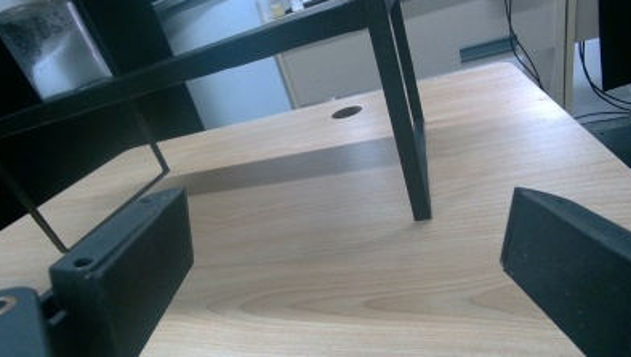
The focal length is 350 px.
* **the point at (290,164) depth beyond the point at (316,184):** 72 mm.
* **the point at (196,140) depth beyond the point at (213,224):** 349 mm.
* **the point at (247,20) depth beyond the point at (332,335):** 1490 mm.
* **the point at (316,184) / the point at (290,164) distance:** 82 mm.
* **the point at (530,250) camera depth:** 83 mm.
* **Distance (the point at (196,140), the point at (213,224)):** 395 mm.
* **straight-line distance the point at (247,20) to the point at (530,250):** 1819 mm.
